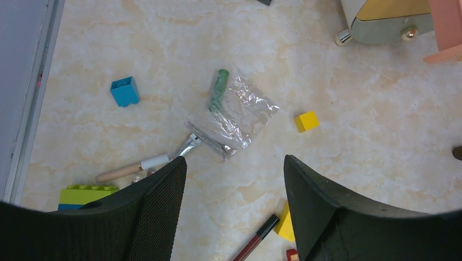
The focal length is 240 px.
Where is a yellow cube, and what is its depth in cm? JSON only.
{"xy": [307, 122], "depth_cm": 35.9}
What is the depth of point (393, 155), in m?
0.387
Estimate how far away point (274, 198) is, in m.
0.359
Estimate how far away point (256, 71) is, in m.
0.392
